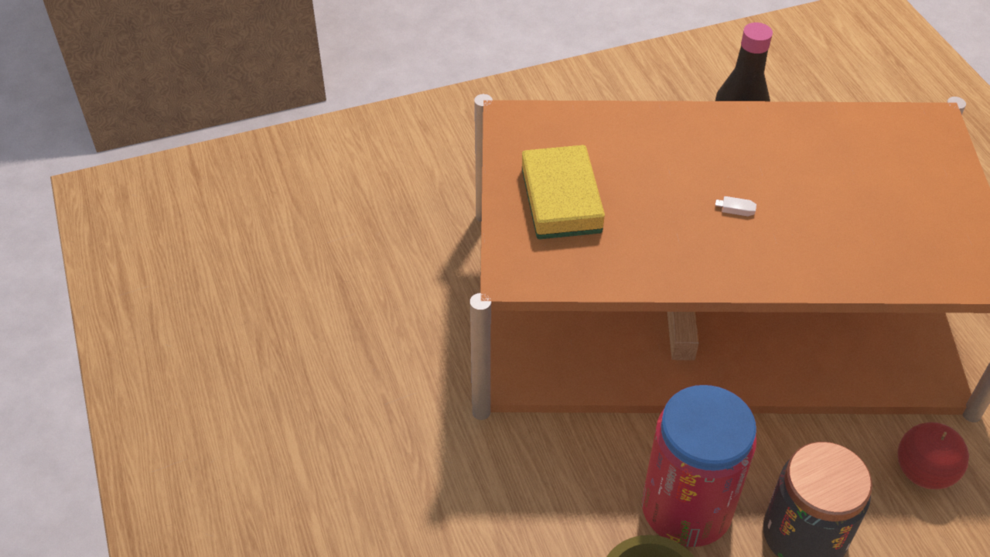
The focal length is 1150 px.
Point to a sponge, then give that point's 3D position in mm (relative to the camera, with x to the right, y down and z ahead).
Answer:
(562, 192), at (64, -81, 1088)

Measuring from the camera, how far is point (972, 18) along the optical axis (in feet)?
8.879

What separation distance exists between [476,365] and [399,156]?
40.4 cm

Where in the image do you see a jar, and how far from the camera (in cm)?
(817, 502), 98.4 cm

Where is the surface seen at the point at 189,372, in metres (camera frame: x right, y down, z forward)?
(-0.318, 0.098, 1.200)

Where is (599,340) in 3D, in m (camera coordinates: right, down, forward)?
(0.109, 0.065, 1.213)

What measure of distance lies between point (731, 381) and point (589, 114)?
0.311 meters

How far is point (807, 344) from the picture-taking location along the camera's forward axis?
121.1cm

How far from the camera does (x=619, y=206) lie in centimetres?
111.1

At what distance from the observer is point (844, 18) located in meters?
1.592

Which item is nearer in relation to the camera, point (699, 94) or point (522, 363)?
point (522, 363)

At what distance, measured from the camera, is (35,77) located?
2.552 m

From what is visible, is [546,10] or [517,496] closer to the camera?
[517,496]

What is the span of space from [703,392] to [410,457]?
30.5 cm

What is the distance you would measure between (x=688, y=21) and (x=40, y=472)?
1709 millimetres

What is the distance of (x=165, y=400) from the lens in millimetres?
1177

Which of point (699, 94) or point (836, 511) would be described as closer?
point (836, 511)

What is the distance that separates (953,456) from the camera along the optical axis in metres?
1.075

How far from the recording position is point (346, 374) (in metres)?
1.200
